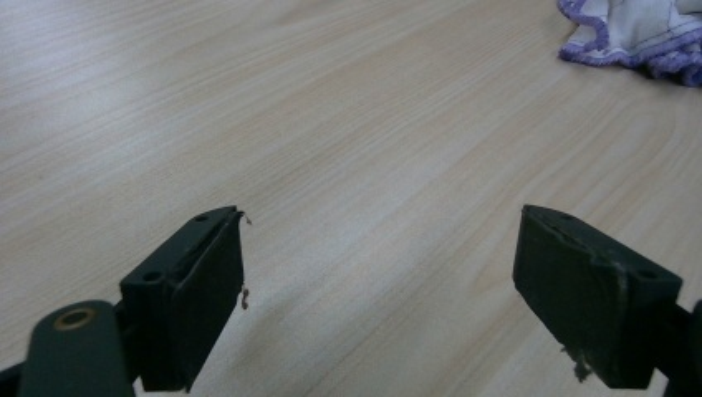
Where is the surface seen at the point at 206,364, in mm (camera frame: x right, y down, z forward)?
(-44, 51, 109)

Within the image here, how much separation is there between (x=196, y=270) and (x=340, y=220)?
0.075 metres

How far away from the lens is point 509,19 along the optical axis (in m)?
0.232

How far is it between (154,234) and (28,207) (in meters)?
0.048

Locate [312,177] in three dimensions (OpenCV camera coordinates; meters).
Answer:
(-0.016, -0.009, 0.150)

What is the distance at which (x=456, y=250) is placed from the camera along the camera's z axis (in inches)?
5.40

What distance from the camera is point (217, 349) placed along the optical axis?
0.111m

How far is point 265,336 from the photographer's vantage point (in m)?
0.115

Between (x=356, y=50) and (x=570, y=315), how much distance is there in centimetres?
17.1

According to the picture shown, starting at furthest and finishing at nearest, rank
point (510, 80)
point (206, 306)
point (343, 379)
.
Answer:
point (510, 80) > point (343, 379) > point (206, 306)

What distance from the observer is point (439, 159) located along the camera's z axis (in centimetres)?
16.2

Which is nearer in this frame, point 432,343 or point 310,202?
point 432,343

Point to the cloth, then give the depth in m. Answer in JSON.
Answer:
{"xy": [636, 32], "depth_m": 0.213}

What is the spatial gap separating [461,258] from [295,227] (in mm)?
64

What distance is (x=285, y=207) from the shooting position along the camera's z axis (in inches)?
5.56

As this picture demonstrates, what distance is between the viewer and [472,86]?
7.53 inches

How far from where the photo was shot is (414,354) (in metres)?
0.116

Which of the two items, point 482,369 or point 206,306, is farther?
point 482,369
